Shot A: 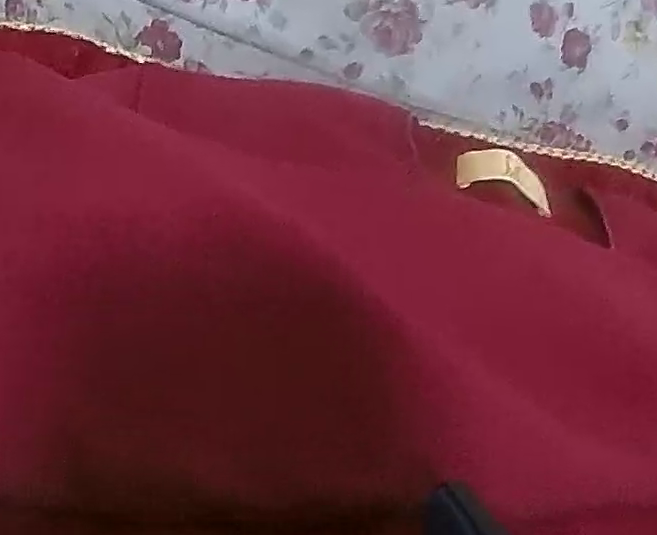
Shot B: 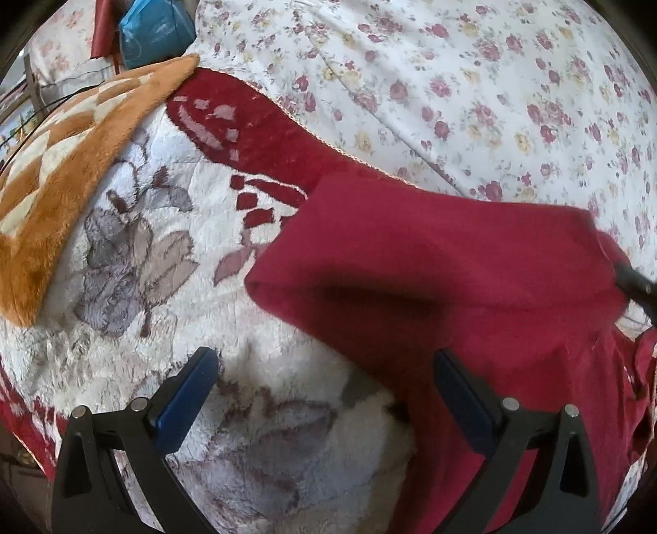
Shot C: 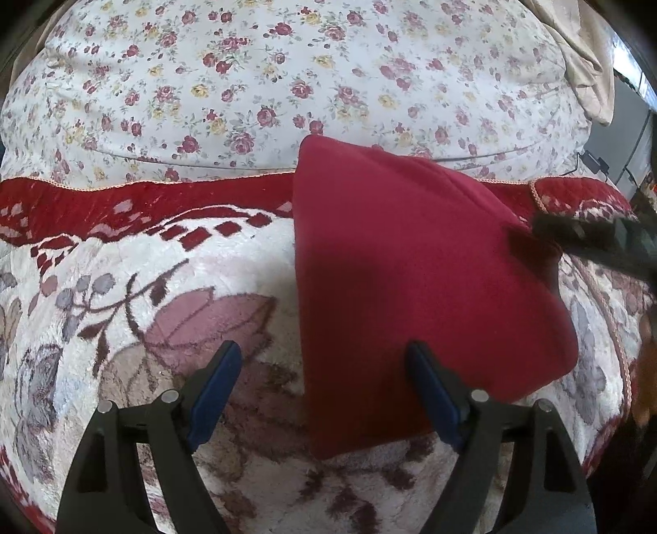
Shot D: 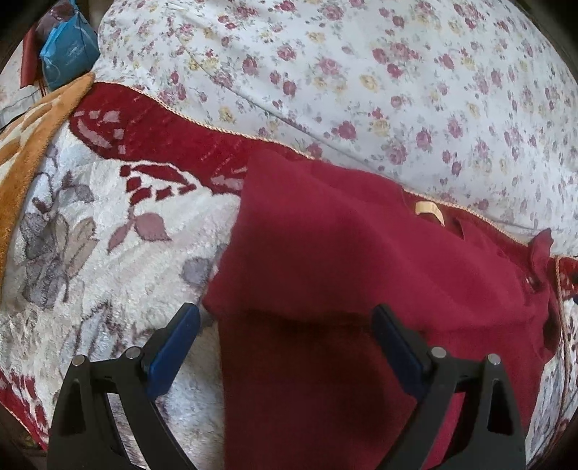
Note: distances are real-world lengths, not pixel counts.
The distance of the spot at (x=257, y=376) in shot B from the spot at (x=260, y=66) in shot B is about 412 mm.
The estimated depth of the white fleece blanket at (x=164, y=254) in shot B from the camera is 187 mm.
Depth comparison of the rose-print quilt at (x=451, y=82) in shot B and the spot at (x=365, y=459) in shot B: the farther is the rose-print quilt at (x=451, y=82) in shot B.
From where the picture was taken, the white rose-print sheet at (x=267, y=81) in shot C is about 254 mm away.
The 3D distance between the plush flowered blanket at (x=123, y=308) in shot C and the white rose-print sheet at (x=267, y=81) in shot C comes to 309 mm.
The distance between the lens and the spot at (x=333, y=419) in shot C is 104 mm.
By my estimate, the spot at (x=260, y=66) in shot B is 280 mm from the camera.
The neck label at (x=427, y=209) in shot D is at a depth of 231 mm.
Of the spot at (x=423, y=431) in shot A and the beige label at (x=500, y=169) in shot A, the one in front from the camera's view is the spot at (x=423, y=431) in shot A.
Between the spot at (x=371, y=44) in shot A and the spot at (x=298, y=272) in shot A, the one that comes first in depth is the spot at (x=298, y=272) in shot A.
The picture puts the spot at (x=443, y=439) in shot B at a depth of 100 mm.
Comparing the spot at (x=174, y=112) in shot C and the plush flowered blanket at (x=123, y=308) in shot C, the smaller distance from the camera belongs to the plush flowered blanket at (x=123, y=308) in shot C.
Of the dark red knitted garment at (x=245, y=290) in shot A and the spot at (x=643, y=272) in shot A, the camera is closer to the dark red knitted garment at (x=245, y=290) in shot A.
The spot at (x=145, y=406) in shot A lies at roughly 120 mm from the camera.
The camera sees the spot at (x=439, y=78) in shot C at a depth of 288 mm.
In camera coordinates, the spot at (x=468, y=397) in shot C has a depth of 67 mm.
